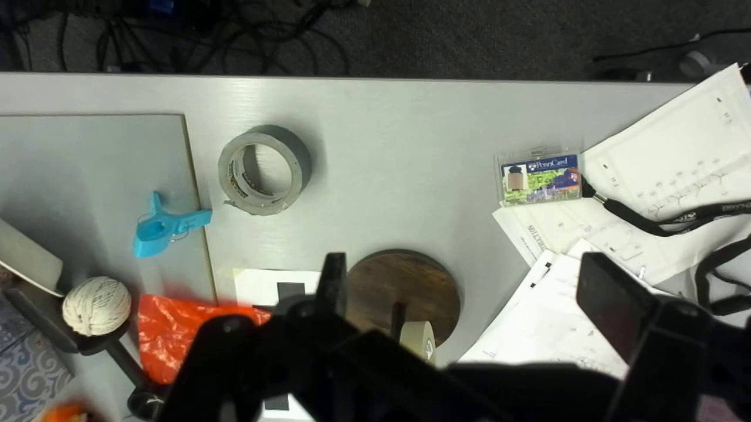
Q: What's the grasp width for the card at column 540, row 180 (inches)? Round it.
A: 2 inches
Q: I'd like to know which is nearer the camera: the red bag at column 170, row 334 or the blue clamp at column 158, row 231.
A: the blue clamp
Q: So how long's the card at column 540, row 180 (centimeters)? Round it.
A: 9 centimeters
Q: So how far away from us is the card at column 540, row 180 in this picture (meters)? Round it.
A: 0.52 meters
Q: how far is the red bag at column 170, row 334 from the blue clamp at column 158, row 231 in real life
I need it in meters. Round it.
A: 0.19 meters
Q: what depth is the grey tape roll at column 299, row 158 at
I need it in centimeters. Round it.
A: 51 centimeters
